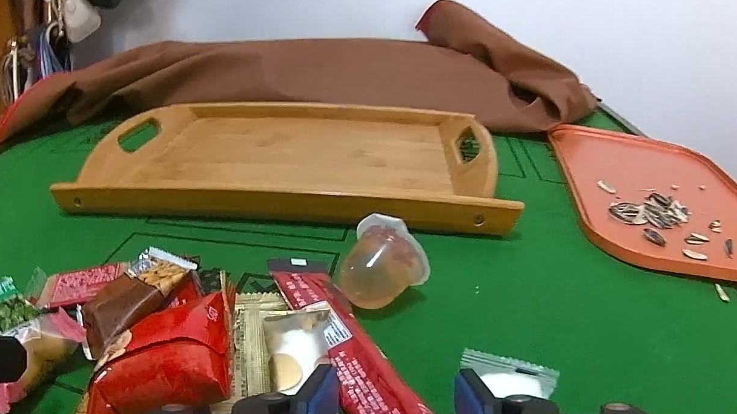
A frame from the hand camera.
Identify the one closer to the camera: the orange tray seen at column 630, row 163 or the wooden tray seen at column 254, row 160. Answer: the wooden tray
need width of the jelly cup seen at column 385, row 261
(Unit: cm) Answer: approx. 4.7 centimetres
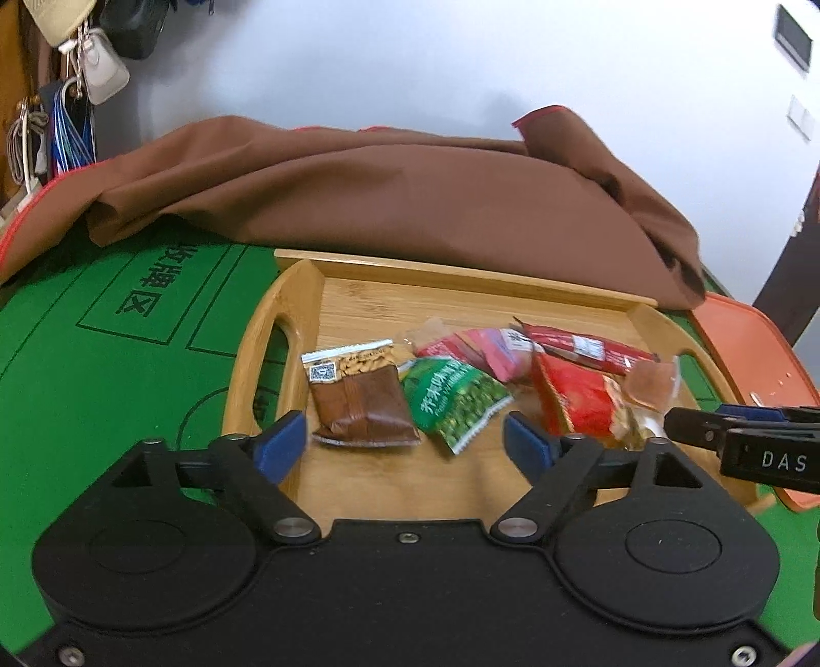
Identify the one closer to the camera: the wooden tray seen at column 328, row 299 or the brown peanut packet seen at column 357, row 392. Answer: the brown peanut packet
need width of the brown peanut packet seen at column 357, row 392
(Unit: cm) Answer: approx. 4.6 centimetres
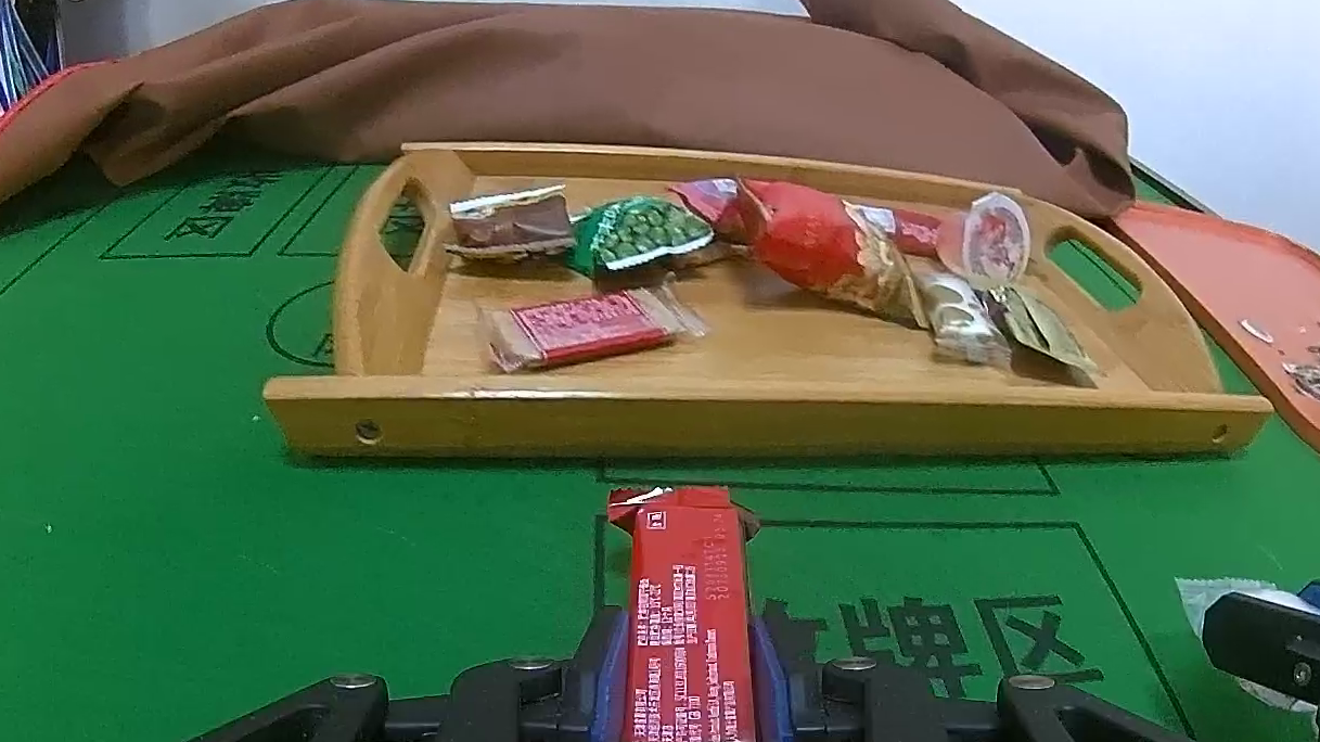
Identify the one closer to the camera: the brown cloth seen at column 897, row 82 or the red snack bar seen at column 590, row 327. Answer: the red snack bar
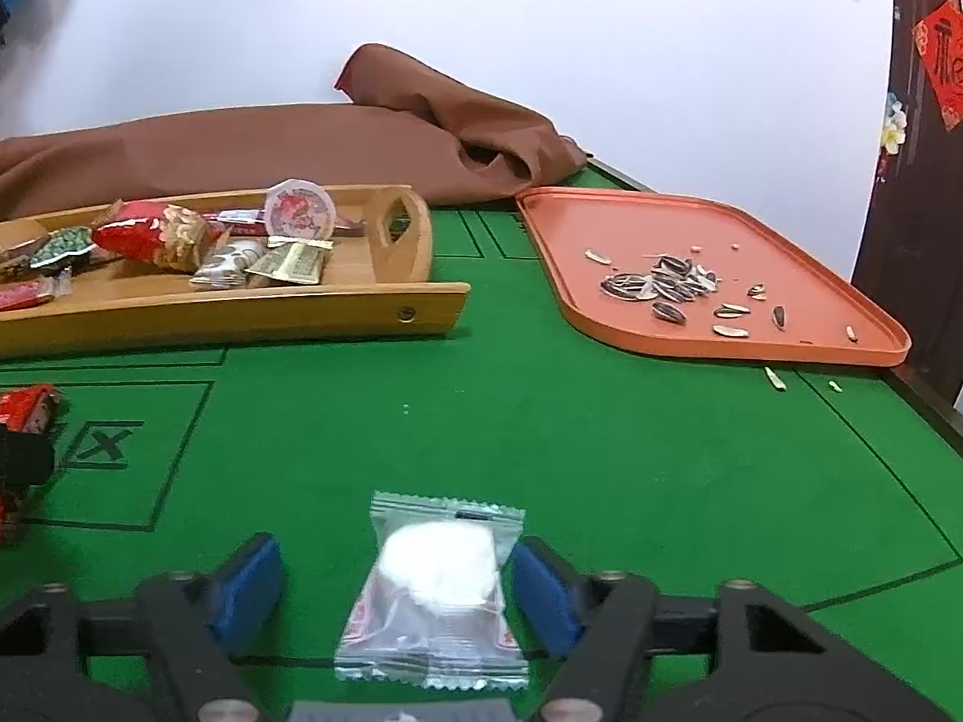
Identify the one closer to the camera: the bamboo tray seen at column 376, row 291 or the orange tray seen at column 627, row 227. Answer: the bamboo tray
